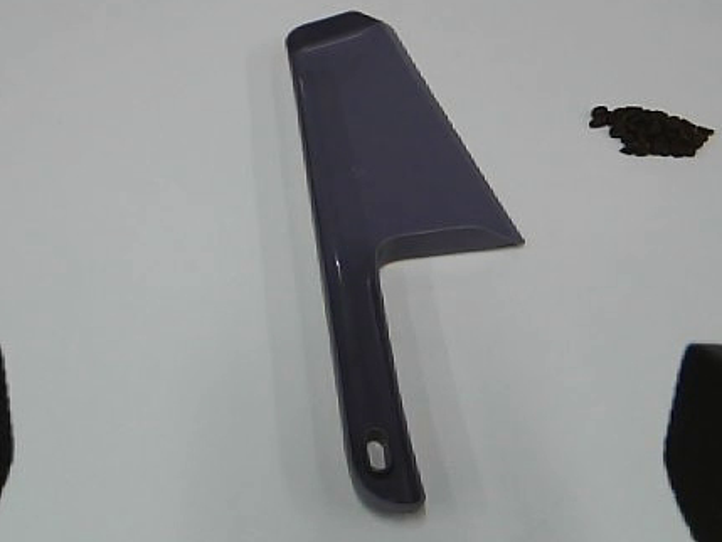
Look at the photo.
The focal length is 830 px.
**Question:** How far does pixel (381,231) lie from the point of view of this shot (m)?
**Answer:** roughly 0.477 m

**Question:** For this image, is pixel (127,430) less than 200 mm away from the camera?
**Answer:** no

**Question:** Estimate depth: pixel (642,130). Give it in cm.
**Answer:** roughly 53.1 cm

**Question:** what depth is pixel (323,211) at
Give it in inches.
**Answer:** roughly 19.0 in

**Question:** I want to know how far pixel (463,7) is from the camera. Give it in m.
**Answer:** roughly 0.612 m

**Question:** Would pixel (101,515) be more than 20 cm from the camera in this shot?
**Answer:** yes

